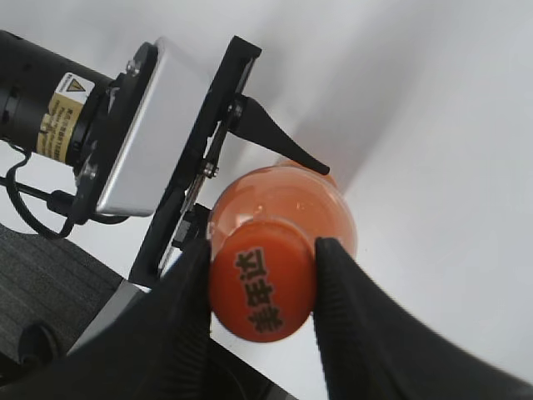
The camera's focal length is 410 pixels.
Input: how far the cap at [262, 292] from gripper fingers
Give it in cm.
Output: 2 cm
